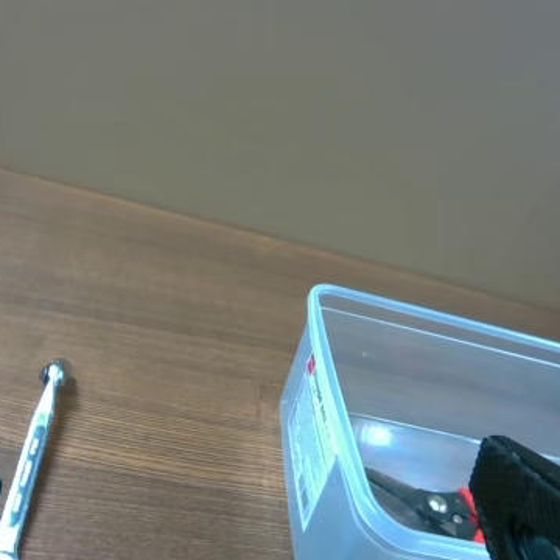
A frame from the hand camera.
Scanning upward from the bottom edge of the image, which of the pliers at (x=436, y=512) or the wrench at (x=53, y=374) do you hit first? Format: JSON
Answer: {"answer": "the pliers"}
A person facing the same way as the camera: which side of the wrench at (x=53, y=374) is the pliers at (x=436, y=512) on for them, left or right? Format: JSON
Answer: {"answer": "right"}
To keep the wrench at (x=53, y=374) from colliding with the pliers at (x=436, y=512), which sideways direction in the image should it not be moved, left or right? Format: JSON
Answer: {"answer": "right"}
